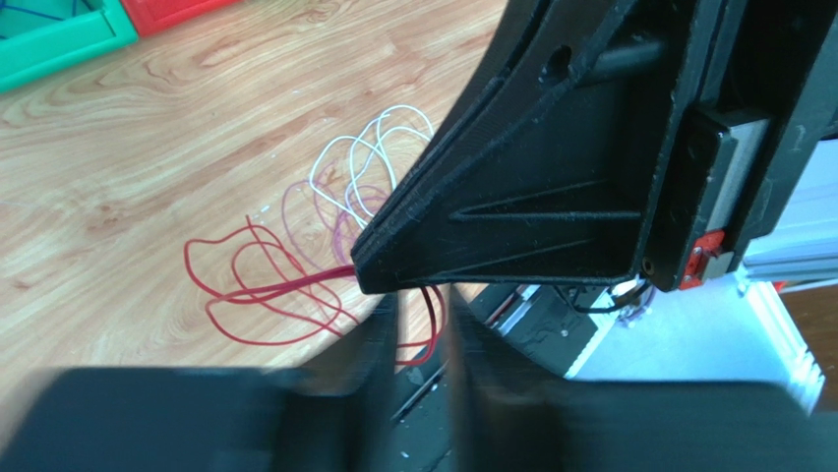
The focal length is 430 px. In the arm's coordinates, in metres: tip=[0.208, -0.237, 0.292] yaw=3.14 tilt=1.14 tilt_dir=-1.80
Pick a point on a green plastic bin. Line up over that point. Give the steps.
Green plastic bin: at (56, 31)
Where the gripper would land: (422, 292)
Gap right in the image ≈ -0.190 m
Gap up in the image ≈ 0.202 m
Image right, in the arm's axes = (cos(yaw), sin(yaw)) = (cos(3.14), sin(3.14)) = (-1.000, 0.002)
Image up, in the arm's axes = (-sin(yaw), cos(yaw)) = (-0.002, -1.000)
Move = gap right * image right + gap up * image up = -0.190 * (-1.000, 0.002) + 0.202 * (-0.002, -1.000) = (0.190, -0.202) m
Goal = tip + move = (0.208, -0.237) + (0.190, -0.202) = (0.398, -0.439) m
Length of the move = sqrt(0.190^2 + (-0.202)^2) = 0.277 m
Already lined up (within 0.02 m)? 0.277 >= 0.02, so no
